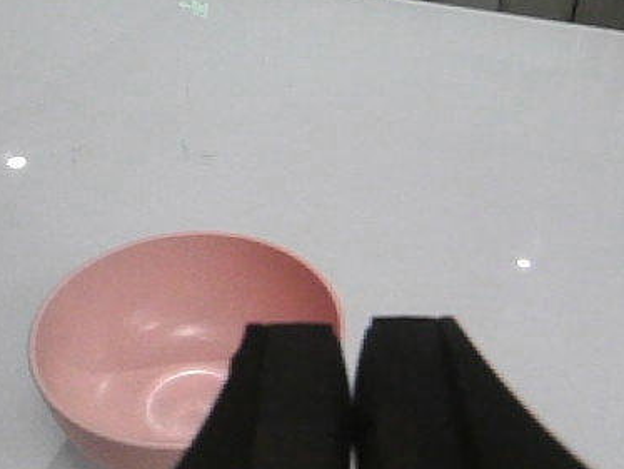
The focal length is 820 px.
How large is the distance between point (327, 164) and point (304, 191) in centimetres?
4.1

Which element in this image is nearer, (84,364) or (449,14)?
(84,364)

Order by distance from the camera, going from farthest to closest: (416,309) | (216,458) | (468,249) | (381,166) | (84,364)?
(381,166) > (468,249) > (416,309) > (84,364) > (216,458)

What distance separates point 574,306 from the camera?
0.49 metres

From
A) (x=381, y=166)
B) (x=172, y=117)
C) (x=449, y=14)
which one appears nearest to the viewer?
(x=381, y=166)

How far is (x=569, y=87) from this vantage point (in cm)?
73.6

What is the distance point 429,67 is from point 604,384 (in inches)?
15.40

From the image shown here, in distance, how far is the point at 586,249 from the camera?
1.772 feet

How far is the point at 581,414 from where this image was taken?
0.43m

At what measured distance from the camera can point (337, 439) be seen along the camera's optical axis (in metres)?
0.09

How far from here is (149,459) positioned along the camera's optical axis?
331 millimetres

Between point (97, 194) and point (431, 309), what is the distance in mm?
234

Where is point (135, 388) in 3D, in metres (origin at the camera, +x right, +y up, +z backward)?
(-0.085, -0.073, -0.408)

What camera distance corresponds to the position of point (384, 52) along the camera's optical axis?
2.541 feet

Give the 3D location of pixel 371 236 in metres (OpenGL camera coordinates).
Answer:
(0.039, -0.001, -0.535)

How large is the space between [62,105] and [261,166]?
6.96 inches

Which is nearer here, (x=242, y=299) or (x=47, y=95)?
(x=242, y=299)

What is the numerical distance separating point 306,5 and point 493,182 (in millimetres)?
359

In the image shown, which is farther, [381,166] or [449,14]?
[449,14]

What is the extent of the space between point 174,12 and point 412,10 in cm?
25.4

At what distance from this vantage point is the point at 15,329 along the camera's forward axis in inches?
17.65

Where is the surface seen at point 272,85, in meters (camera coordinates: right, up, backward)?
(-0.034, 0.128, -0.701)

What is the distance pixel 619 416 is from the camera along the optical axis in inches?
16.78
